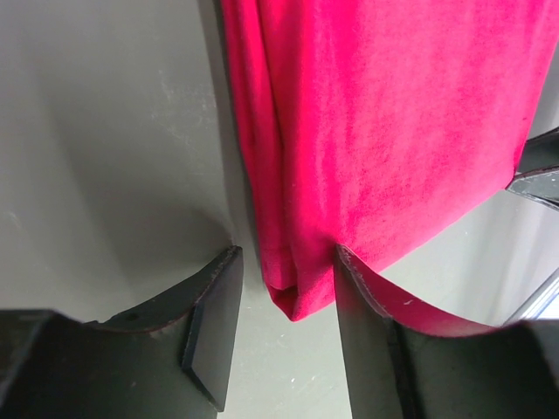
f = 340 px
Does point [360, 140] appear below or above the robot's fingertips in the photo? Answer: above
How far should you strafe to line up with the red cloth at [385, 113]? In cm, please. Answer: 4.4 cm to the right
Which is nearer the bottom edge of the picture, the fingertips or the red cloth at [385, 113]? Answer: the fingertips
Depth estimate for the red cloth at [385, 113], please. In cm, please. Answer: about 15.2 cm
